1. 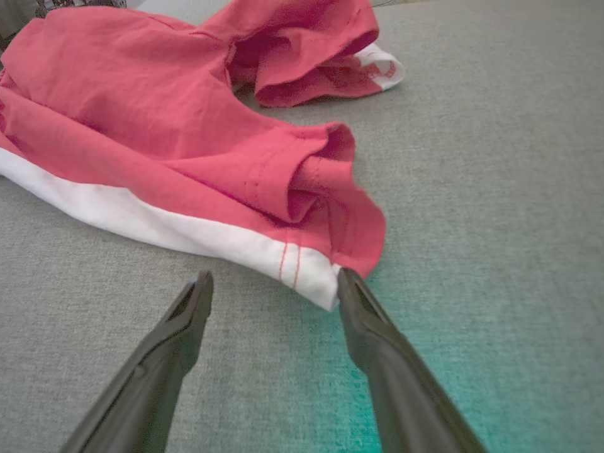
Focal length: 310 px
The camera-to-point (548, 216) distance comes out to 13.1 centimetres.
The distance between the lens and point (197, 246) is 12.8 centimetres.
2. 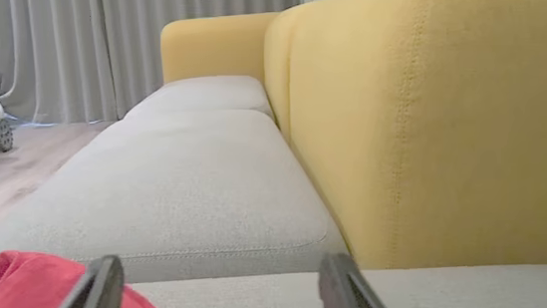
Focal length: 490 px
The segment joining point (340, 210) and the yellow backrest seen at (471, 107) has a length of 26.6 centimetres.
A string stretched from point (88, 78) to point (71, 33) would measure 33.4 centimetres.
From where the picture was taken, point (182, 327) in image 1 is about 7.8 centimetres away.
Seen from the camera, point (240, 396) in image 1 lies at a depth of 10.3 centimetres.
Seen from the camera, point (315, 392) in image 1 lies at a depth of 10.2 centimetres.
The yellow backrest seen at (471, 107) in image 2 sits 56.2 centimetres from the camera.
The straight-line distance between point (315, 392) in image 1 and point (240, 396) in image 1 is 2.5 centimetres.
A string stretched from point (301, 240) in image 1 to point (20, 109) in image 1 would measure 17.7 centimetres.
